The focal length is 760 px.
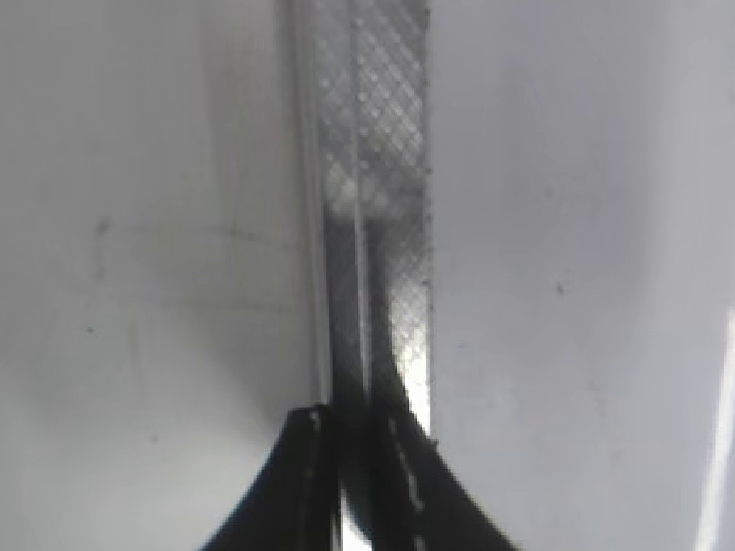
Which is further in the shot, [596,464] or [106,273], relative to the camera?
[596,464]

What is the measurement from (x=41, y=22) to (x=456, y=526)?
0.082 metres

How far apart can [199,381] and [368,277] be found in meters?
0.032

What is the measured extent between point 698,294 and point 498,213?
0.038m

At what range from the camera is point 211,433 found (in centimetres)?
12.3

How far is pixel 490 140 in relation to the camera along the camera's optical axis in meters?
0.114

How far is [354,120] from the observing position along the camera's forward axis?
0.107 m

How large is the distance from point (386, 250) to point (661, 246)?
0.046 metres

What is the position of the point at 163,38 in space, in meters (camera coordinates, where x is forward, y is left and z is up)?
(0.103, 0.028, 0.032)

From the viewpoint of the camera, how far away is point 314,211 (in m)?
0.111

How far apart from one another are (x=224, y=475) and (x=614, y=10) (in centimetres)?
9.3

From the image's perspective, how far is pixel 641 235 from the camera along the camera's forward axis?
12.4cm

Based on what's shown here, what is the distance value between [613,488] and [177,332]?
81 mm

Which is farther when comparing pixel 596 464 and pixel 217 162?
pixel 596 464

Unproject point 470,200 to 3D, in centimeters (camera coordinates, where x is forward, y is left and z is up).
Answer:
(11.7, -1.6, 1.1)

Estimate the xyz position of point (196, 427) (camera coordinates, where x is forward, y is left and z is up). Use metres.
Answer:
(0.122, 0.028, -0.024)

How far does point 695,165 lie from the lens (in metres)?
0.122

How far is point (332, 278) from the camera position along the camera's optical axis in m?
0.113

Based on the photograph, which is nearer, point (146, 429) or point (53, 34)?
point (53, 34)

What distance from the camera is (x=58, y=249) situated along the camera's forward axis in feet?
0.357

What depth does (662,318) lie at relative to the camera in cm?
13.0
